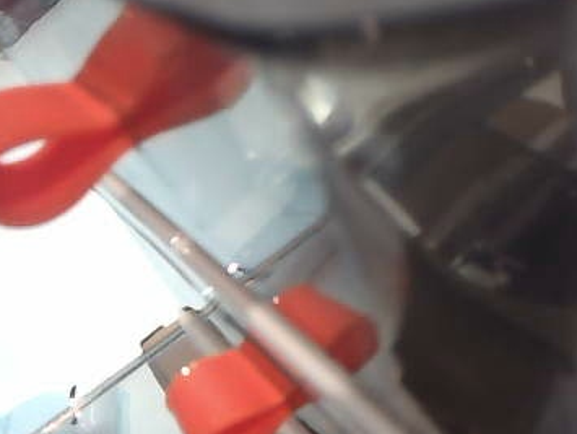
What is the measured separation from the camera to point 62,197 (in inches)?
3.21

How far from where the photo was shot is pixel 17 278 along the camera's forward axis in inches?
19.38

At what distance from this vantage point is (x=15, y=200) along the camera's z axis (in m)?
0.080

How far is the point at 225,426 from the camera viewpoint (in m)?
0.103

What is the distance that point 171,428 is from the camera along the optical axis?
0.343 m

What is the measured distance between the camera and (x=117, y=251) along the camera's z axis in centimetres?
47.5

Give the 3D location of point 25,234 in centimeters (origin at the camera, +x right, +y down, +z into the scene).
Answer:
(-18.7, 1.3, 53.3)

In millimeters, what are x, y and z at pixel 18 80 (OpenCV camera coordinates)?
(-281, -142, 789)

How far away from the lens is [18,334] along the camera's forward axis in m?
0.444

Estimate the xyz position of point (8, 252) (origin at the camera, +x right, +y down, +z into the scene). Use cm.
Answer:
(-19.5, 2.5, 52.2)

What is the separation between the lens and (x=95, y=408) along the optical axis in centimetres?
35.1

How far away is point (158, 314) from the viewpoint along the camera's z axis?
411 millimetres
